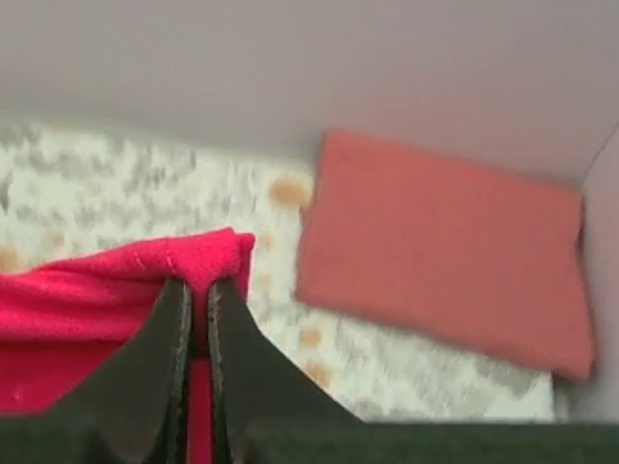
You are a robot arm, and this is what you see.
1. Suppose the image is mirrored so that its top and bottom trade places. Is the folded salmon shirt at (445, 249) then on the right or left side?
Right.
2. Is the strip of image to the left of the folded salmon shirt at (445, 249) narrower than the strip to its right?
No.
